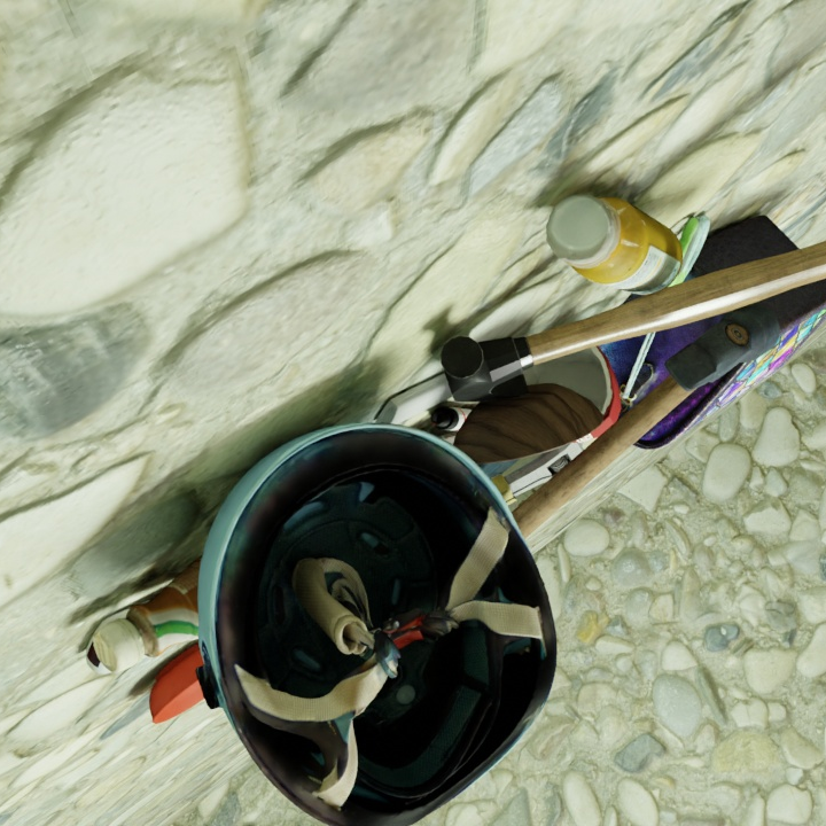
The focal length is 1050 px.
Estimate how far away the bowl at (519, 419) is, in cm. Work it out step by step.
Edge pixels: (457, 447), (591, 401)
Actual size ≈ 10.8 cm
Size in pixels = √((591 − 457)² + (447 − 401)²) = 142 px
Depth = focal length × actual size ÷ size in pixels = 1050 × 10.8 ÷ 142 = 79.9 cm
